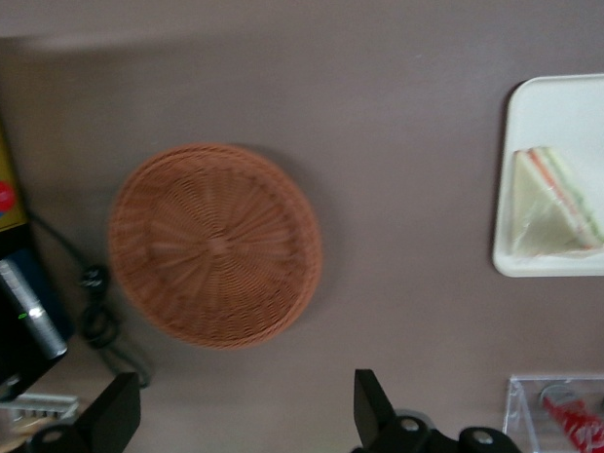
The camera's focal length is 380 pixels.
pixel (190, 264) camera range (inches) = 22
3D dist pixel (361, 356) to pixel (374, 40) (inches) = 18
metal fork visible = no
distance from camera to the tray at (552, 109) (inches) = 19
